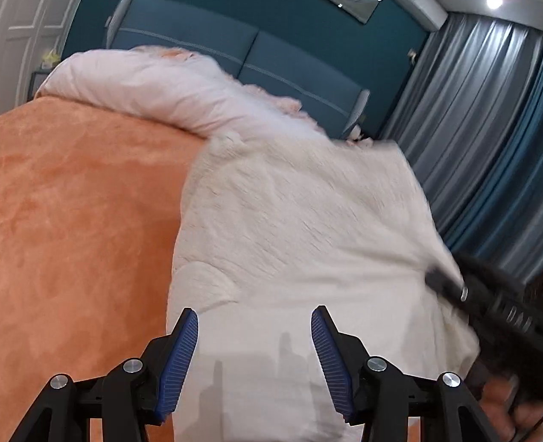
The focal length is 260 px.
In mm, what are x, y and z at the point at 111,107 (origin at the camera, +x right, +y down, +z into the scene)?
(-542, -410, 731)

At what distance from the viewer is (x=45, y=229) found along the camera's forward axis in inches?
10.45

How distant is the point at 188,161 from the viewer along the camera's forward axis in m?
0.646

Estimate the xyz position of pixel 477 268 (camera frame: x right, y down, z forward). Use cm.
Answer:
(55.0, 10.6, 53.0)

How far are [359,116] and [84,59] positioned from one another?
1.787 metres

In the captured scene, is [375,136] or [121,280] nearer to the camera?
[121,280]

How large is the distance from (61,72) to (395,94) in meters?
2.304

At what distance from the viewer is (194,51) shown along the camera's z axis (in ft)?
4.384

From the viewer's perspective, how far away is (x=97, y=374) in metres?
0.175

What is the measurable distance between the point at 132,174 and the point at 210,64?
972mm

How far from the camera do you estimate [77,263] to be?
0.852ft

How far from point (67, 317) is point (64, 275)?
59 millimetres

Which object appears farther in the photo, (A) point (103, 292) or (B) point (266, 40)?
(B) point (266, 40)

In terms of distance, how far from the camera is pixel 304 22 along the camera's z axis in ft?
4.762

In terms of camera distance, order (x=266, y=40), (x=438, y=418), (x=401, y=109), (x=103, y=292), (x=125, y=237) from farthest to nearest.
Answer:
(x=401, y=109) > (x=266, y=40) > (x=125, y=237) > (x=103, y=292) > (x=438, y=418)

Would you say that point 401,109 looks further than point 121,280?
Yes

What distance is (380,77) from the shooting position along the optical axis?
178.8cm

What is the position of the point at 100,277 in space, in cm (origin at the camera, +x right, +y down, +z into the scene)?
(-20.7, 6.4, 26.4)

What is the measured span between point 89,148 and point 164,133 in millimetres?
298

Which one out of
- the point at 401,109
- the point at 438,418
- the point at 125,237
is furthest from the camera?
the point at 401,109

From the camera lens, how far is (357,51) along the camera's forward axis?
1.626 metres

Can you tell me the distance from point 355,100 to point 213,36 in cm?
110.2

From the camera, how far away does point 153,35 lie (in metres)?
1.196
